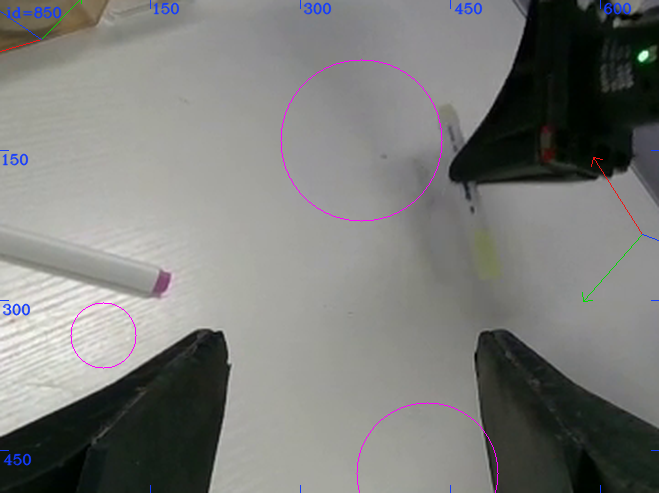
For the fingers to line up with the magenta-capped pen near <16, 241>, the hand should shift 0.151 m to the left.
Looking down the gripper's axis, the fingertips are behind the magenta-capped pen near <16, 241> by 0.122 m.
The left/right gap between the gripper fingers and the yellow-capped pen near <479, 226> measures 0.080 m to the right.
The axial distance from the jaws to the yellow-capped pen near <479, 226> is 0.261 m.
